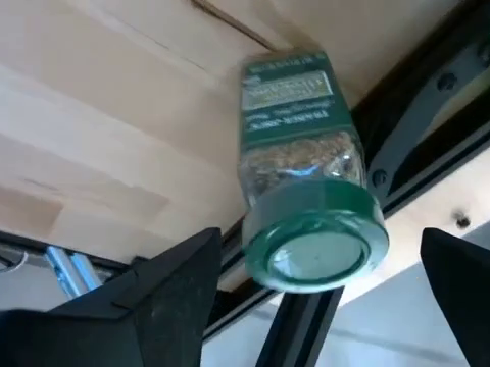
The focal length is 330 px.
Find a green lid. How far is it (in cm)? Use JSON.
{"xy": [313, 232], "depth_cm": 9.6}
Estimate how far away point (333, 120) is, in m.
0.119
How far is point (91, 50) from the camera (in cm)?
15.3
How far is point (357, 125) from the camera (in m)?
0.184
